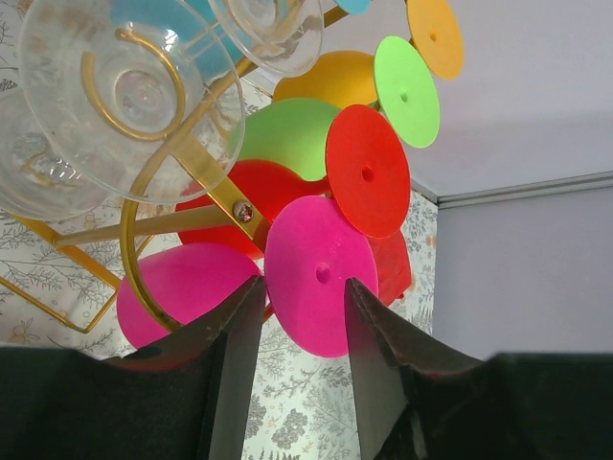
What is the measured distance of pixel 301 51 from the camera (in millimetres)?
164

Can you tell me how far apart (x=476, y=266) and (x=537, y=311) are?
17.6 cm

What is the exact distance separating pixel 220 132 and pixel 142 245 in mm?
352

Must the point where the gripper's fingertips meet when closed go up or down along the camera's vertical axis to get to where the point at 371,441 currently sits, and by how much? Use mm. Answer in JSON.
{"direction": "down", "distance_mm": 28}

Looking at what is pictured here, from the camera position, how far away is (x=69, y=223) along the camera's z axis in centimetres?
39.4

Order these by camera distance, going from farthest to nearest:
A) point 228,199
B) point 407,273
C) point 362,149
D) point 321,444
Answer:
1. point 407,273
2. point 321,444
3. point 362,149
4. point 228,199

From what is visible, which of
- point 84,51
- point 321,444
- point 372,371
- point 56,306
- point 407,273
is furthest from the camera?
point 407,273

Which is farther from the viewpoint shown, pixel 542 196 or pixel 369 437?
pixel 542 196

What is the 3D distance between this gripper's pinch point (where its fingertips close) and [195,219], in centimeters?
5.8

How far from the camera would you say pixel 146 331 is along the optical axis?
0.781 ft

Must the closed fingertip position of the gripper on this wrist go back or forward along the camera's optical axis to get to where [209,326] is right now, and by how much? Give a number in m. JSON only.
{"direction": "back", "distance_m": 0.059}

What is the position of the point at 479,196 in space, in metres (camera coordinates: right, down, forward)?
(0.456, -0.102, 0.990)

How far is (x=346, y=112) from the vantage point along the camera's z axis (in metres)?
0.19

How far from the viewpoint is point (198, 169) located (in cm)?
13.3

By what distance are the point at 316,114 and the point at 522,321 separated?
807mm

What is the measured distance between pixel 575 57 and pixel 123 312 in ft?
2.04

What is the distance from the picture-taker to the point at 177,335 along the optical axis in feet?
0.28

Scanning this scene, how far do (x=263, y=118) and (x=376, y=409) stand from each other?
274 mm

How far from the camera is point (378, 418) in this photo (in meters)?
0.07

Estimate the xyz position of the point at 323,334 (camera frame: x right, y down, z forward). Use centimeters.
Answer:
(0.6, 4.3, 16.1)

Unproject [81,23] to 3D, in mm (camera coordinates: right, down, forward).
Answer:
(-62, -58, 100)

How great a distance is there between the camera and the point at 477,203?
39.23 inches

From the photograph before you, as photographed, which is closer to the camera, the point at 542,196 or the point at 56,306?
the point at 56,306

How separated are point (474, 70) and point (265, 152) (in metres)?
0.41

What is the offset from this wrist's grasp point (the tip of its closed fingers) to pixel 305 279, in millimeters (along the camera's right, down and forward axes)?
(2, 1, 14)

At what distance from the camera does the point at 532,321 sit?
846mm
